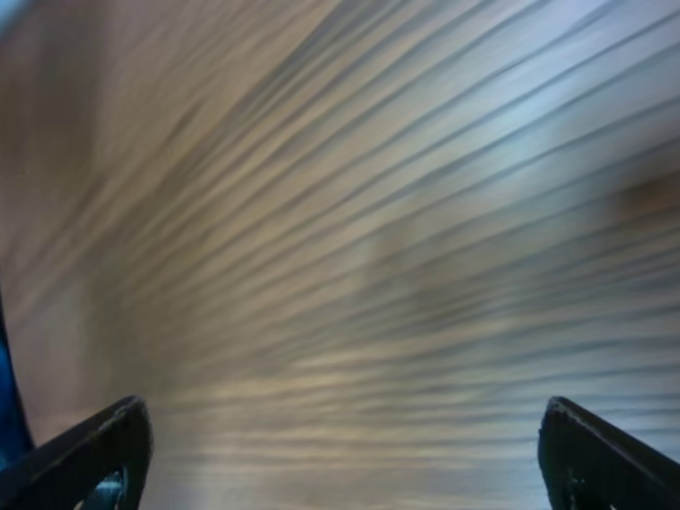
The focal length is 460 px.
In the actual world, the spot at (33, 112) is how far from the spot at (48, 428) (centimetres)? Round it. Leave out the unit.
=> 22
In the actual world, the spot at (435, 123) is how far from the spot at (139, 116) (centimetres)? Round it. Leave out the unit.
=> 14
In the actual world, the spot at (628, 138) is how far from the spot at (288, 234) (centimetres)? Round it. Leave out the unit.
=> 12
what is distance of the spot at (288, 234) to the camera
Measure in centimetres. Round it. Leave out the unit.
=> 19
ok so the spot at (628, 138) and the spot at (435, 123), which one is further away from the camera in this shot
=> spot at (435, 123)
